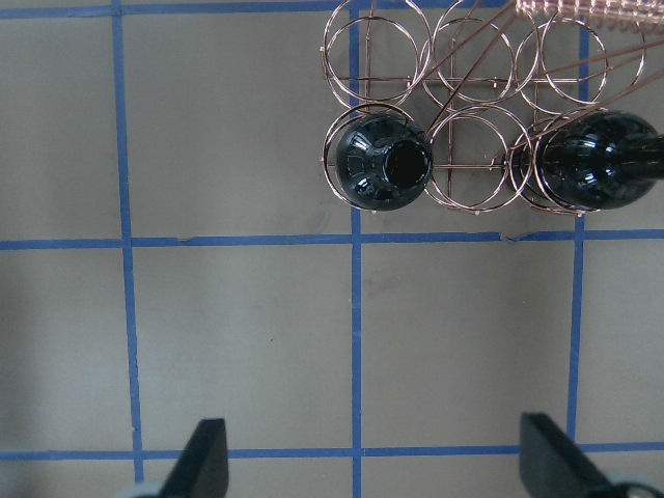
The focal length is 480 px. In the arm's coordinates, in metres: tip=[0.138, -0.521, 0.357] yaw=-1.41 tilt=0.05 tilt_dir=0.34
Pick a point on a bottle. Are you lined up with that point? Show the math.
Bottle: at (384, 153)
Where the gripper would land: (350, 289)
Error right in the picture ≈ 0.015 m
Error up in the picture ≈ 0.105 m
Picture right, in the arm's axes = (cos(yaw), sin(yaw)) = (cos(-1.41), sin(-1.41)) = (0.160, -0.987)
Picture up, in the arm's axes = (-sin(yaw), cos(yaw)) = (0.987, 0.160)
Move = error right × picture right + error up × picture up = 0.015 × (0.160, -0.987) + 0.105 × (0.987, 0.160) = (0.106, 0.002) m
New position = tip + move = (0.138, -0.521) + (0.106, 0.002) = (0.244, -0.519) m
Length of the move = √(0.106² + 0.002²) = 0.106 m
Lined up (within 0.02 m)? 0.106 ≥ 0.02, so no
